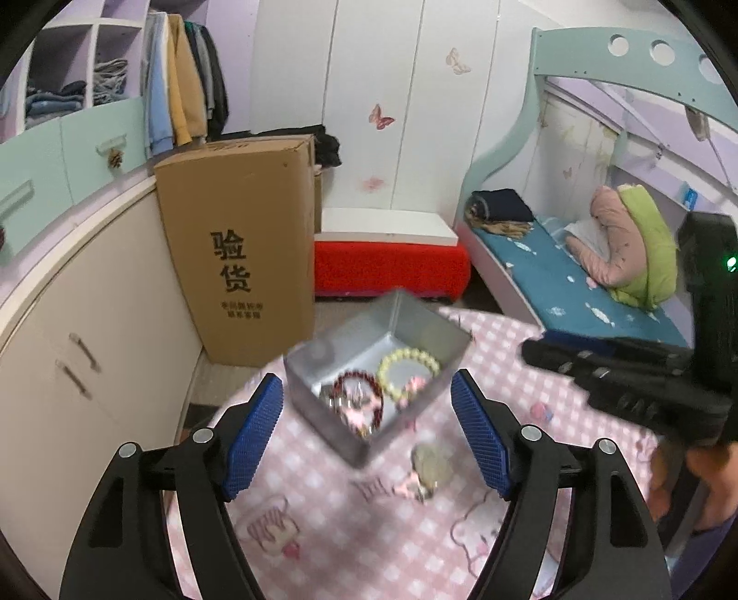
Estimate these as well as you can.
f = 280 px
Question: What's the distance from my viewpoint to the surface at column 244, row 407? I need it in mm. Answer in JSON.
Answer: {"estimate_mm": 87}

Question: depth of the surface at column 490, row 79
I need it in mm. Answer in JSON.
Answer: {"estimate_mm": 1012}

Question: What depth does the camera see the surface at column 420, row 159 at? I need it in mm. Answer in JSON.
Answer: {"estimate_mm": 1323}

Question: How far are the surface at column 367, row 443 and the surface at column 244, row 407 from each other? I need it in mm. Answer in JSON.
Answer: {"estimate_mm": 109}

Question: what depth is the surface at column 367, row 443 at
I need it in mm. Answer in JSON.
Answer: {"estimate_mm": 172}

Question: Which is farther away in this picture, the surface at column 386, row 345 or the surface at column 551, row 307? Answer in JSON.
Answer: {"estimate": "surface at column 551, row 307"}

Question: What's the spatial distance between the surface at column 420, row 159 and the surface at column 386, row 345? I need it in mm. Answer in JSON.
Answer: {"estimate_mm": 1313}

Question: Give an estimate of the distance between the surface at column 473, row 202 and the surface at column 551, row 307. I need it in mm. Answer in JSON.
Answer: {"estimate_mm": 716}

